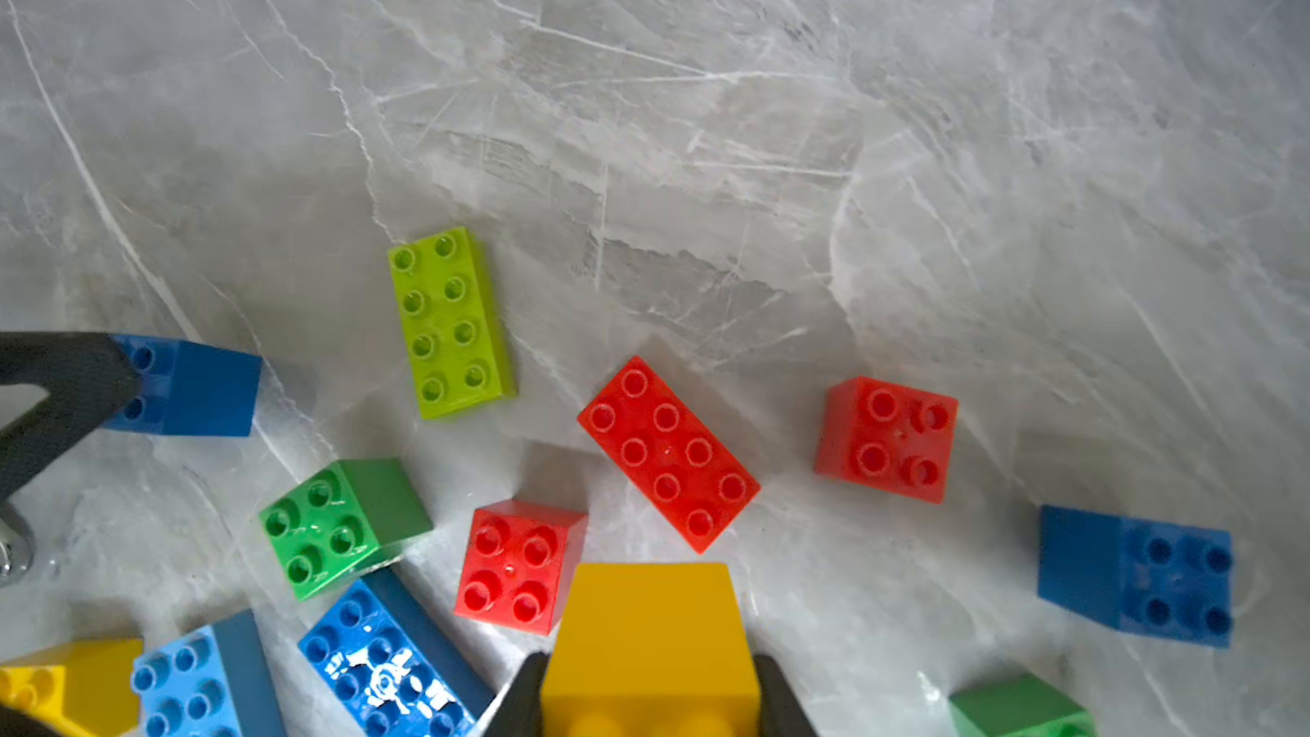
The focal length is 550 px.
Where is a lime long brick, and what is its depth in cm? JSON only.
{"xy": [454, 334], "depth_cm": 20.3}
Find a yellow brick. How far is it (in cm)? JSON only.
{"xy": [650, 698], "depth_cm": 8.0}
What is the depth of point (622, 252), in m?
0.226
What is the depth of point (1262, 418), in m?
0.203
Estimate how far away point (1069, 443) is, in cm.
20.7
